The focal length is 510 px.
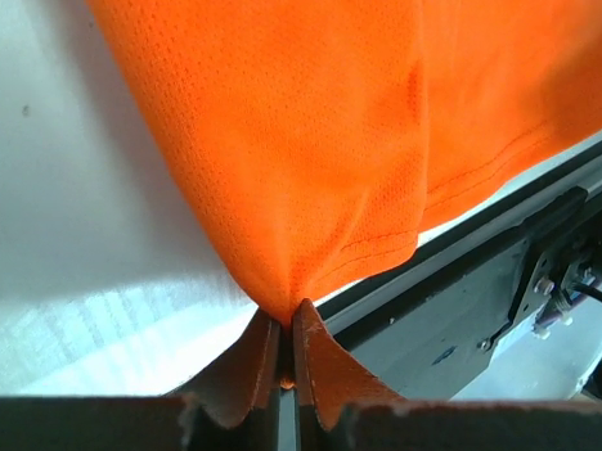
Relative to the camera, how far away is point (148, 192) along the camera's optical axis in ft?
0.393

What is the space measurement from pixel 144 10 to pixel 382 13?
0.063 m

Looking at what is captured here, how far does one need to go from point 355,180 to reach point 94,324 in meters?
0.083

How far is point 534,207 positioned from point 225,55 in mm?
247

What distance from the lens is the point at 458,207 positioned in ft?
0.677

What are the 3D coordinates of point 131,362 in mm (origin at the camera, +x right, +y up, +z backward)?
(-50, -41, -144)

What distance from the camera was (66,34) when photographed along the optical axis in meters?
0.092

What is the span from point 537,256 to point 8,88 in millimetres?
295

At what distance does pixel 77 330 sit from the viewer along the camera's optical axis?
0.126 metres

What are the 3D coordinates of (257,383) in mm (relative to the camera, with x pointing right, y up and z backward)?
(-7, -26, -82)

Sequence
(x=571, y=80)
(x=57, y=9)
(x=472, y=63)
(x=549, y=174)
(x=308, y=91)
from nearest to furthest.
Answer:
(x=57, y=9), (x=308, y=91), (x=472, y=63), (x=571, y=80), (x=549, y=174)

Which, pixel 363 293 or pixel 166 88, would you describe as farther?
pixel 363 293

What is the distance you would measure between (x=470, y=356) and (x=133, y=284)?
26.4 cm

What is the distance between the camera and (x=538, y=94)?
211 mm

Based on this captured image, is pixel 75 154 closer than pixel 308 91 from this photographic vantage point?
Yes

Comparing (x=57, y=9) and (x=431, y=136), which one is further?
(x=431, y=136)

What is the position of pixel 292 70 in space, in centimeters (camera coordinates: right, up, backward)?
(-0.2, 3.6, -12.1)

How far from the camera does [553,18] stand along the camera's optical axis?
0.190 meters

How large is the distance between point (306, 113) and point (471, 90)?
0.260 feet

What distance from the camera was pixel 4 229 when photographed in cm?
10.1

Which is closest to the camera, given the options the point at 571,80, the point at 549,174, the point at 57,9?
the point at 57,9

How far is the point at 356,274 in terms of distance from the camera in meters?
0.170

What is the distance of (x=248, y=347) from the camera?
9.9cm
